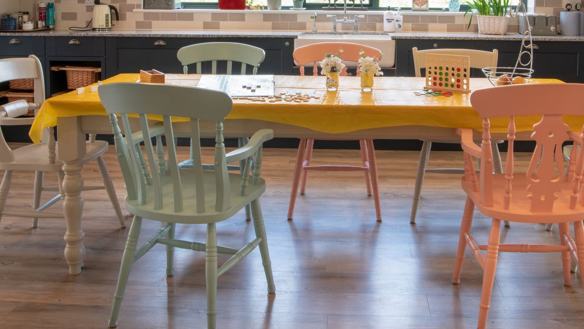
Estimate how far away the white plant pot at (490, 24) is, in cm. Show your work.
Edges: (477, 24), (507, 25)
True span ≈ 25.7 cm
Apparent span = √((507 − 477)² + (25 − 24)²) = 30 px
Focal length ≈ 670 px
Distance = focal length × true span ÷ apparent span = 670 × 25.7 ÷ 30 = 574.0 cm
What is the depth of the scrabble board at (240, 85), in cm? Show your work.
Edges: (197, 85), (274, 85)
True span ≈ 36.2 cm
Apparent span = 274 − 197 = 77 px
Distance = focal length × true span ÷ apparent span = 670 × 36.2 ÷ 77 = 315.0 cm
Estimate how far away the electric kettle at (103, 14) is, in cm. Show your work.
Edges: (98, 0), (98, 30)
True span ≈ 27.0 cm
Apparent span = 30 − 0 = 30 px
Distance = focal length × true span ÷ apparent span = 670 × 27.0 ÷ 30 = 603.0 cm
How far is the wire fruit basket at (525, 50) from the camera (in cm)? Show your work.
Edges: (529, 21), (488, 80)
True span ≈ 33.8 cm
Apparent span = √((529 − 488)² + (80 − 21)²) = 72 px
Distance = focal length × true span ÷ apparent span = 670 × 33.8 ÷ 72 = 314.5 cm
